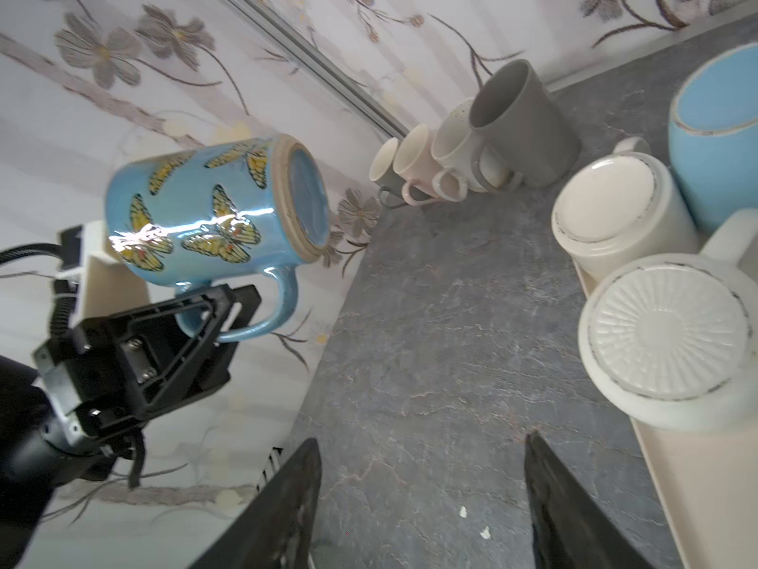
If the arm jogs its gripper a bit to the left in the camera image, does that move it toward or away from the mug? Toward
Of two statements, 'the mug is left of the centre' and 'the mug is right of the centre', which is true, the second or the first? The first
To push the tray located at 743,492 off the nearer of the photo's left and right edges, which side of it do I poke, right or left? Left
